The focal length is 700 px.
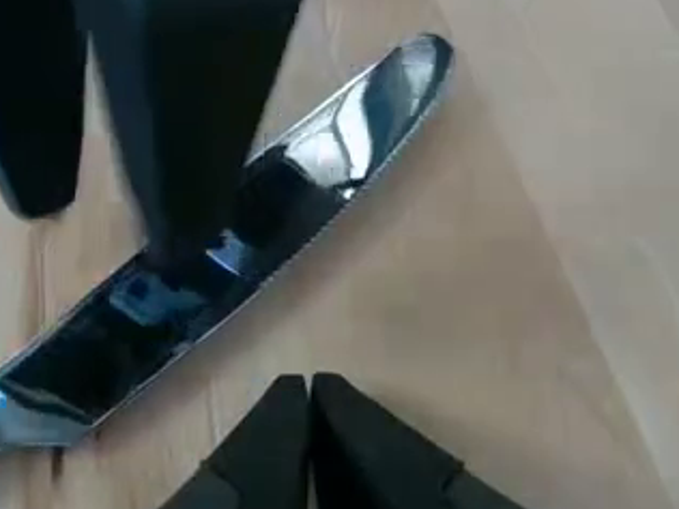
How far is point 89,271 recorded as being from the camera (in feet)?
0.355

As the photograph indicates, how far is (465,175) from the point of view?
4.84 inches

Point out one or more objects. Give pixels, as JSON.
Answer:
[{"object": "silver knife", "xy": [301, 162]}]

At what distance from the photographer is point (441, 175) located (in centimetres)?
12.3

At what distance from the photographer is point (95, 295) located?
101 mm

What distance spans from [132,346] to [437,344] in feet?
0.149

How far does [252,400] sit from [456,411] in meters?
0.030

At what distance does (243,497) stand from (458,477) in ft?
0.073

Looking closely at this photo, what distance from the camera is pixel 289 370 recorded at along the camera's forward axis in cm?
10.4

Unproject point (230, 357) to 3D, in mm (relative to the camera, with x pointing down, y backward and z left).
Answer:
(16, -104, 17)

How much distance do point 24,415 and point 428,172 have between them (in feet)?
0.249

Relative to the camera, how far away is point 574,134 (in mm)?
126

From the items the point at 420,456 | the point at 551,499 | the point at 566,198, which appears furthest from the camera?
the point at 566,198

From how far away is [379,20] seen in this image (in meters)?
0.131

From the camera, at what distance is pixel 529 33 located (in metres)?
0.131

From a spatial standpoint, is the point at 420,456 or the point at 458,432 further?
the point at 458,432

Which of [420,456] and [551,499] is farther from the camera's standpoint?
[551,499]

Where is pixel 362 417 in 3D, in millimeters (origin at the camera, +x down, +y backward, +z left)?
(20, -87, -3)
